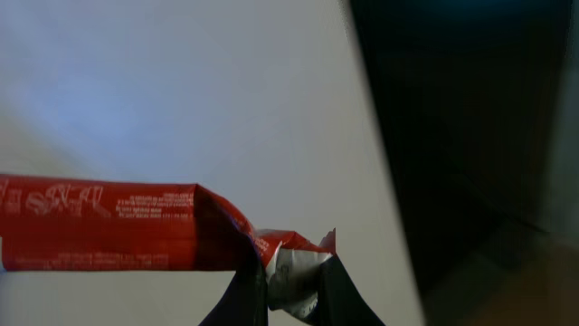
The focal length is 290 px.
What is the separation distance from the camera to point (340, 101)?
0.272 meters

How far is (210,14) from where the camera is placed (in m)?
0.190

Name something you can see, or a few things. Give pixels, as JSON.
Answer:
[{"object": "red wrapper", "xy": [109, 222]}]

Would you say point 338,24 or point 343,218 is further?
point 343,218

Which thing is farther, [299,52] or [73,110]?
[299,52]

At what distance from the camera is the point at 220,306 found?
65 millimetres

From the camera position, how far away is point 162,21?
17.9 centimetres

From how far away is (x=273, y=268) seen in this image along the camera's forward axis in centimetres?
8.2

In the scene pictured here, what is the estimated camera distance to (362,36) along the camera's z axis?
0.290m

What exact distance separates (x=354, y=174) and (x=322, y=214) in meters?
0.055

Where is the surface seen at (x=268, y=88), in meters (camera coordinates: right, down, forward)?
(-0.014, -0.057, 0.228)

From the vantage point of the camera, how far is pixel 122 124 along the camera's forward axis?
0.188 meters

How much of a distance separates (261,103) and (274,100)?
0.012 m

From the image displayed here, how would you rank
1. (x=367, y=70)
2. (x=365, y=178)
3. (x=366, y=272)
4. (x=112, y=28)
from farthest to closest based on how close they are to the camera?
(x=366, y=272) → (x=365, y=178) → (x=367, y=70) → (x=112, y=28)

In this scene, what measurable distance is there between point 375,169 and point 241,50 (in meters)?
0.209

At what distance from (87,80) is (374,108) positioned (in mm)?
261

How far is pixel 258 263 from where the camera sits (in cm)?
8.2

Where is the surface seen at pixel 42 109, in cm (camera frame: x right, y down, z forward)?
(-14.0, -3.0, 16.7)
